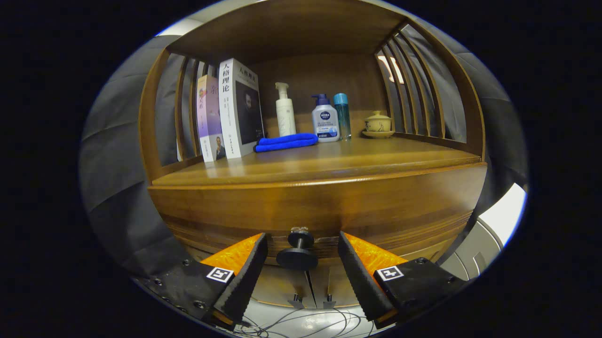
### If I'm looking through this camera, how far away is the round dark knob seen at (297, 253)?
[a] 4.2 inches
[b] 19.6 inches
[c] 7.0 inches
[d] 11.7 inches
a

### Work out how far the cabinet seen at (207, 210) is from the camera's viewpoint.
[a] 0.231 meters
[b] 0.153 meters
b

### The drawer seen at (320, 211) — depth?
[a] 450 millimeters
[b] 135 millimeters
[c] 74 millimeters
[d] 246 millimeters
b

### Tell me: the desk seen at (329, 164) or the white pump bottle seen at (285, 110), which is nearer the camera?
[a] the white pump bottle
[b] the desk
b

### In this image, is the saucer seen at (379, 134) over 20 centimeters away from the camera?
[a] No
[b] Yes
b

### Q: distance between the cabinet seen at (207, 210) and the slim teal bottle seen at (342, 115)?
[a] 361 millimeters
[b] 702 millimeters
a

